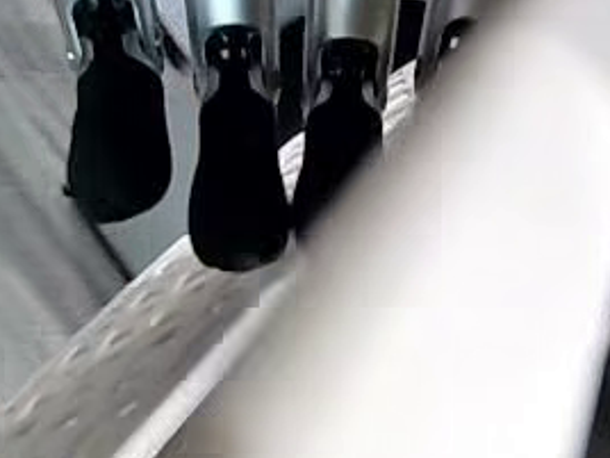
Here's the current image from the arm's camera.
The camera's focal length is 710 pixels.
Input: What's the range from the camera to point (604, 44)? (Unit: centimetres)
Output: 6.8
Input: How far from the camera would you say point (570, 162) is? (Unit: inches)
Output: 2.6
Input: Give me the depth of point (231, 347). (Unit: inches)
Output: 4.1
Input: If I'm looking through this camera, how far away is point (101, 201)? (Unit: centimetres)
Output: 10.4
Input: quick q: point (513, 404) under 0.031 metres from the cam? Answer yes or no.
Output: No
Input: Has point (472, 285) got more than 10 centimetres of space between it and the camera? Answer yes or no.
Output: No
